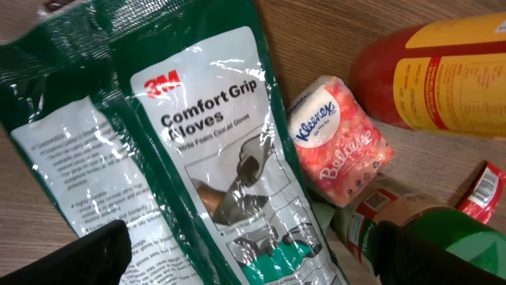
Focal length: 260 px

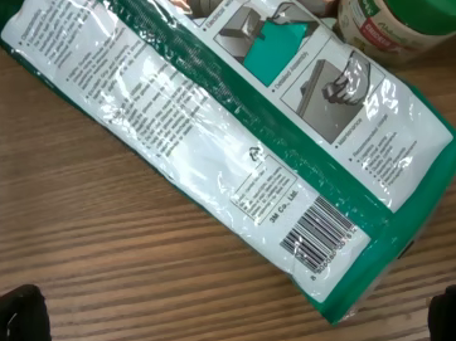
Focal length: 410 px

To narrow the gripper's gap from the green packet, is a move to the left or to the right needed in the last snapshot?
Right

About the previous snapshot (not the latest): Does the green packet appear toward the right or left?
Left

